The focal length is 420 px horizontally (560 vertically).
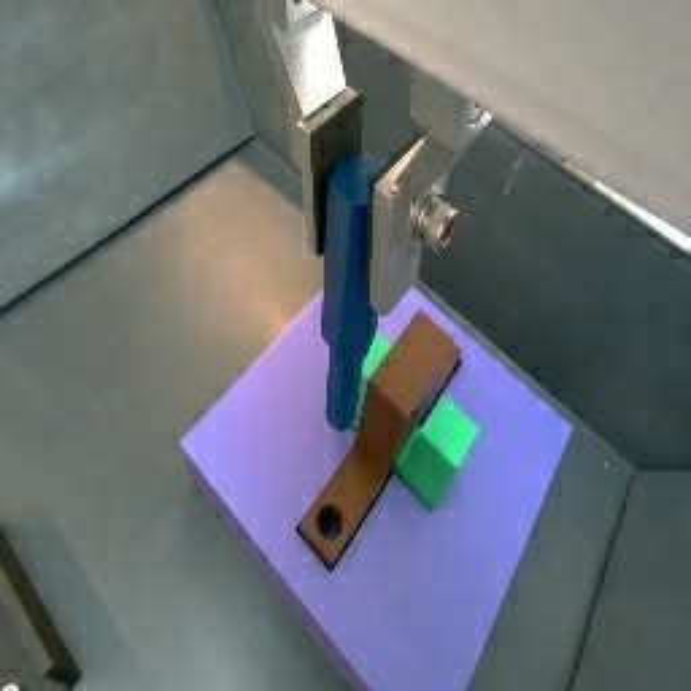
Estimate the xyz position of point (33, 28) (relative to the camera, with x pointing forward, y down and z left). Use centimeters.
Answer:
(42.7, -24.2, 31.0)

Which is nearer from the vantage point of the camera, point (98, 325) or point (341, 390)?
point (341, 390)

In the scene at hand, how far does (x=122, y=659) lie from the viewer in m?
0.30

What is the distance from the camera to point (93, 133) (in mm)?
456

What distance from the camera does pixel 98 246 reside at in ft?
1.52

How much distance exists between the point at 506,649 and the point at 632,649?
0.09 metres

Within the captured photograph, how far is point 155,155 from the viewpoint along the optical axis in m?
0.49

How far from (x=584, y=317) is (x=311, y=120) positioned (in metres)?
0.36

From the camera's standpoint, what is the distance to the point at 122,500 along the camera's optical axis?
1.131 ft

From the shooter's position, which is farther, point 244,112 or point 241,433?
point 244,112

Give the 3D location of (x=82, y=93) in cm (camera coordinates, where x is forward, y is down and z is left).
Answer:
(45.0, -20.4, 27.6)

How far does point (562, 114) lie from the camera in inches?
2.42

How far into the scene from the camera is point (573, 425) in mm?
426

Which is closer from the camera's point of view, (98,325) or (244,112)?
(98,325)

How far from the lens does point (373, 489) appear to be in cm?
30.5

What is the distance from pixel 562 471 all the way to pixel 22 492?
47.6cm

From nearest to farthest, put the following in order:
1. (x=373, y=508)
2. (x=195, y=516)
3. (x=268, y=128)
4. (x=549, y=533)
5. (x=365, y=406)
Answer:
(x=365, y=406), (x=373, y=508), (x=195, y=516), (x=549, y=533), (x=268, y=128)

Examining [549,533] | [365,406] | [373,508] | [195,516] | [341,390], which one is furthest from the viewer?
[549,533]

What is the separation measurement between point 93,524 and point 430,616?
0.27 meters

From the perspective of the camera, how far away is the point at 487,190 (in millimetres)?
417

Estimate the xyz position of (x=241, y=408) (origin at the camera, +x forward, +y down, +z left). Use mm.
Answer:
(335, 38, 76)

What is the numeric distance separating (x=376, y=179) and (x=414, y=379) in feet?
0.52

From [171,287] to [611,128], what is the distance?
44.6 centimetres
